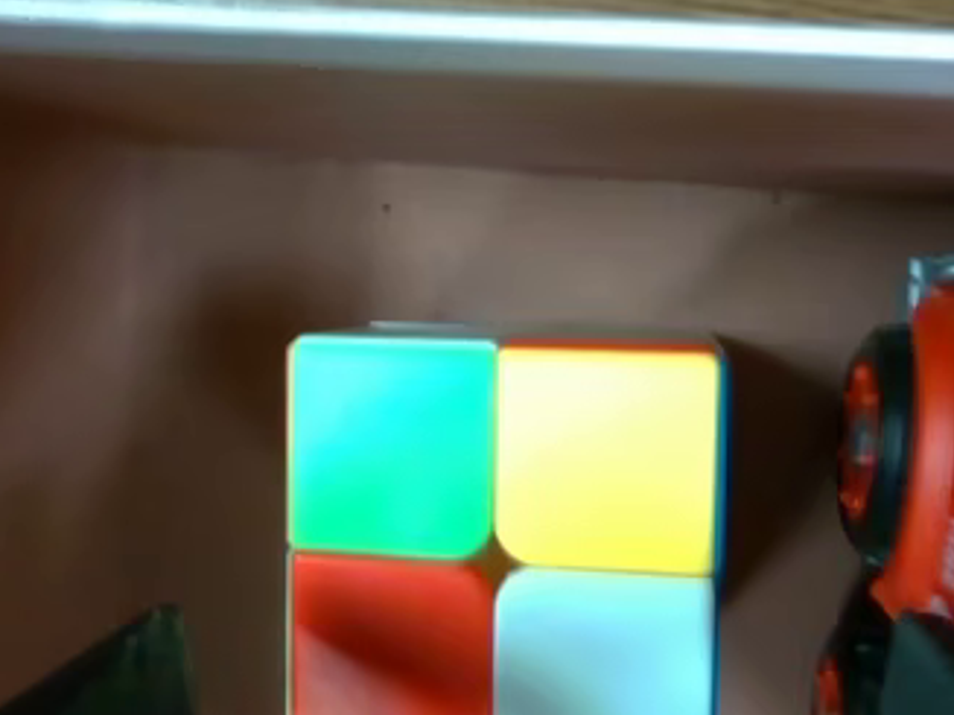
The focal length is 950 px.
Where does the multicoloured cube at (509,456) sit relative to the end effector, in its frame, along all three axes in m? Return JSON. Count right and down and forward as positive. Answer: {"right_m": -0.004, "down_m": -0.013, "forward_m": 0.016}
